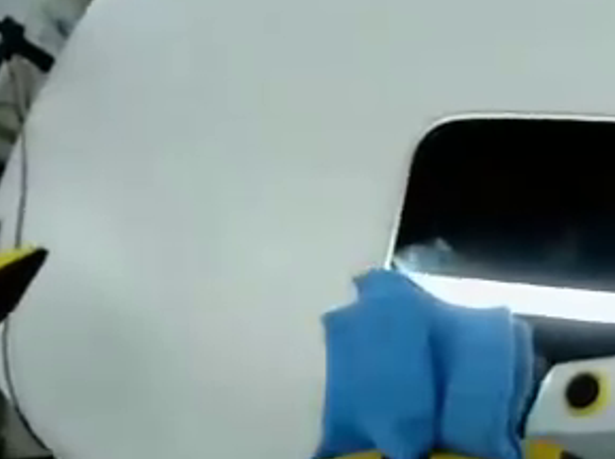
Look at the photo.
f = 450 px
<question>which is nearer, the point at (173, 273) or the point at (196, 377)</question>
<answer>the point at (196, 377)</answer>
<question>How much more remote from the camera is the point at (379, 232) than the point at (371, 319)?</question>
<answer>around 46 mm</answer>
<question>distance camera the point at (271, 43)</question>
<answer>around 251 mm</answer>
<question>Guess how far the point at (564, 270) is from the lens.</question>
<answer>around 116 mm</answer>
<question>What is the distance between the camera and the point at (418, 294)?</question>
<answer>around 119 mm</answer>
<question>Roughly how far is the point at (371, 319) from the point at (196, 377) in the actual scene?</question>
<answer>around 110 mm</answer>
